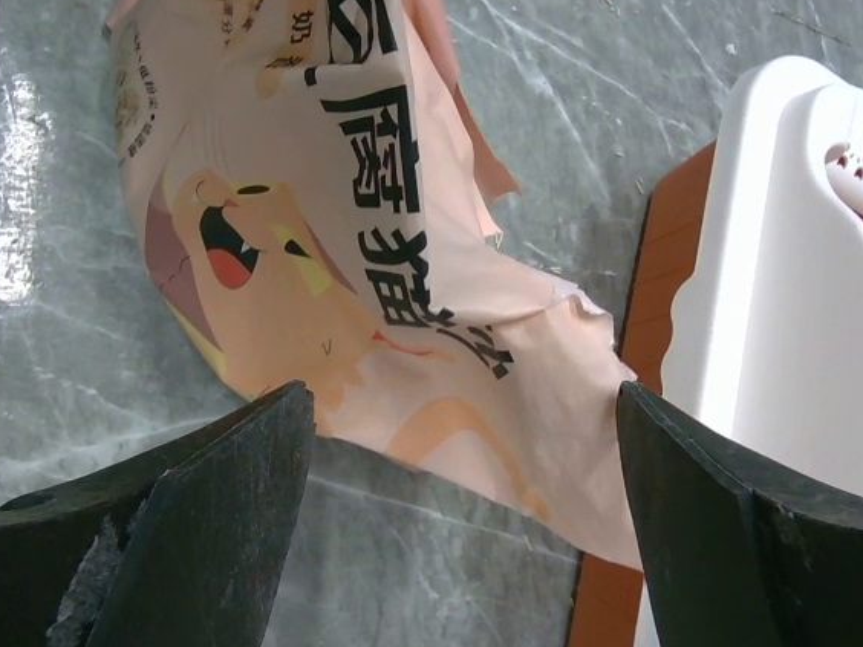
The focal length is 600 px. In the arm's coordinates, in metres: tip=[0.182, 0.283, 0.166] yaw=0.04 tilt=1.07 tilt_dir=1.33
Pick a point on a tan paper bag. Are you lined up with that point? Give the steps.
Tan paper bag: at (311, 167)
Where the gripper would land, going straight down: (411, 400)
Gap right in the picture ~ -0.038 m
Gap up in the picture ~ 0.056 m
Picture right, in the arm's axes = (cos(yaw), sin(yaw)) = (cos(0.04), sin(0.04)) = (0.999, 0.040)
Picture up, in the arm's axes = (-sin(yaw), cos(yaw)) = (-0.040, 0.999)
Move = gap right * picture right + gap up * picture up = -0.038 * (0.999, 0.040) + 0.056 * (-0.040, 0.999) = (-0.040, 0.054) m
Target = tip + move = (0.182, 0.283) + (-0.040, 0.054) = (0.142, 0.337) m
Length of the move = sqrt((-0.040)**2 + 0.054**2) = 0.067 m
Lined up (within 0.02 m)? 0.067 >= 0.02, so no
